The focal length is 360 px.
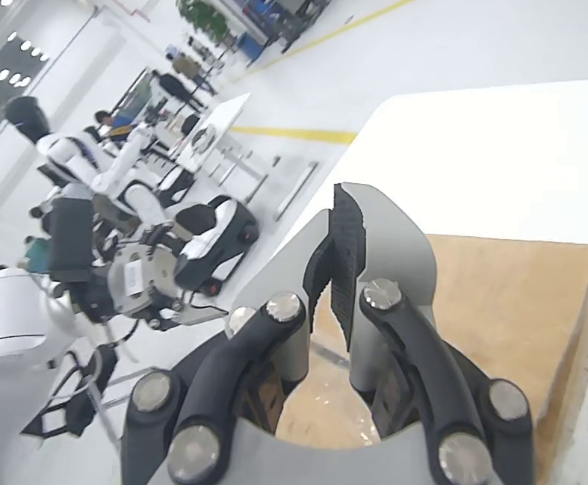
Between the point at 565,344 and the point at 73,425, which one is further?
the point at 73,425

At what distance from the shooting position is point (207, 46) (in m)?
6.407

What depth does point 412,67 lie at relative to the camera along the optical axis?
2.115 meters

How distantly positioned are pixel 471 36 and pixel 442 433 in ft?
7.536

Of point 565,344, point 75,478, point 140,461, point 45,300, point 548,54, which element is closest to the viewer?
point 140,461

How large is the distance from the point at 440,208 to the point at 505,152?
0.121 m

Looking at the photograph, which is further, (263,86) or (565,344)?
(263,86)

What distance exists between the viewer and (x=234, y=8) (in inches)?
218.15

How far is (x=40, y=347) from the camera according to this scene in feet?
1.311

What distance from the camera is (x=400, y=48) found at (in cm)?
238.5

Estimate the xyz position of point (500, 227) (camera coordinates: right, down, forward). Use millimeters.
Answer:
(252, -15, 419)

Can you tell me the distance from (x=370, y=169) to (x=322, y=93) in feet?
8.655

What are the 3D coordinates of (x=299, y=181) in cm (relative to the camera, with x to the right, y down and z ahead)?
(1.5, -41.2, 248.7)

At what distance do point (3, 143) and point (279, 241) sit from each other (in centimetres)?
599.1

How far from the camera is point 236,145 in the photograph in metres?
2.230

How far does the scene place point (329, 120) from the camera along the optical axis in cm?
265.2

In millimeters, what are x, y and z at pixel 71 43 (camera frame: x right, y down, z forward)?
(-3811, -3349, 6123)

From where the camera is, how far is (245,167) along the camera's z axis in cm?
282.6

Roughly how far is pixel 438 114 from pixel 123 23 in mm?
7576

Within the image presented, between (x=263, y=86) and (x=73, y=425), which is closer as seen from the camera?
(x=73, y=425)

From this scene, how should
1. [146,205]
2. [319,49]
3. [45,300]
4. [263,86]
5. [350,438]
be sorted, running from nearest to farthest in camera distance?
[350,438], [45,300], [146,205], [319,49], [263,86]

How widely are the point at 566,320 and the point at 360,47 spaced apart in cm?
333.7

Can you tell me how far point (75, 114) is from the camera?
632.7 cm
